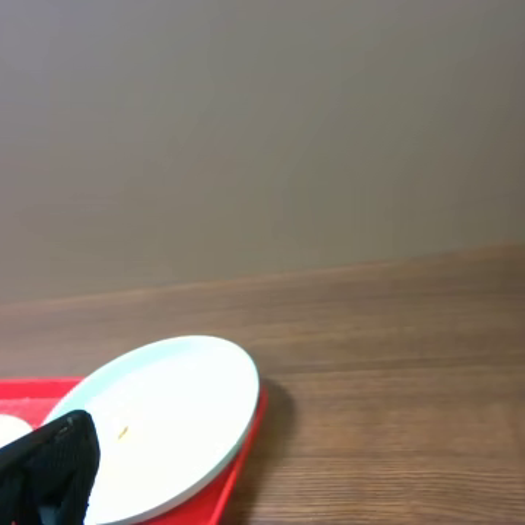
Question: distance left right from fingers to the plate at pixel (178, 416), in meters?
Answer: Centering the tool tip on the plate at pixel (178, 416) calls for a sideways translation of 0.12 m left.

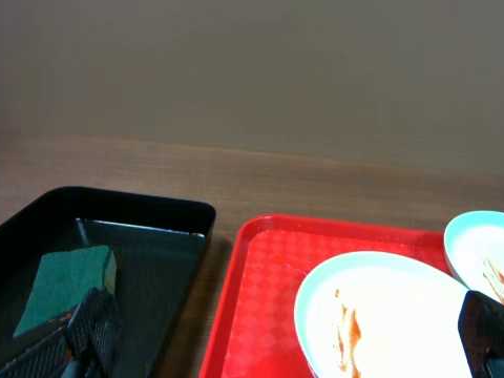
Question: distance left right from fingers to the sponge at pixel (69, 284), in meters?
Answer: Centering the tool tip on the sponge at pixel (69, 284) calls for a sideways translation of 0.18 m left.

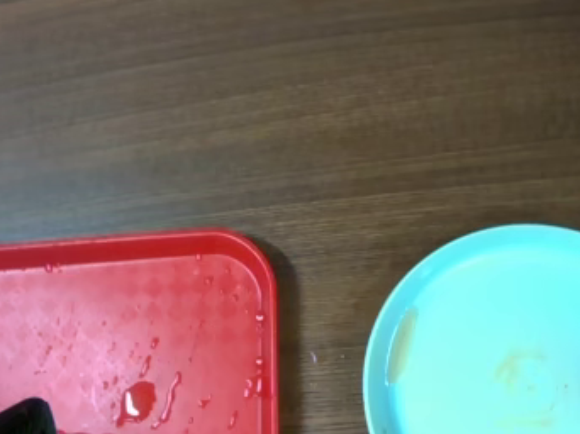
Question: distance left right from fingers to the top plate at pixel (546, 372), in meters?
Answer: Centering the tool tip on the top plate calls for a sideways translation of 0.13 m right.

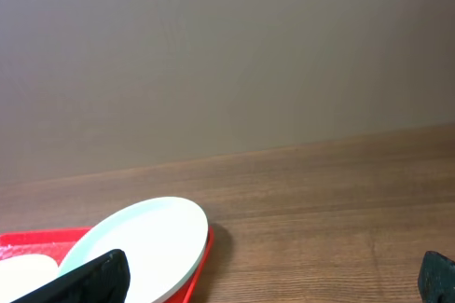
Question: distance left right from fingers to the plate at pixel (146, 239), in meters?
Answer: Centering the tool tip on the plate at pixel (146, 239) calls for a sideways translation of 0.17 m left.

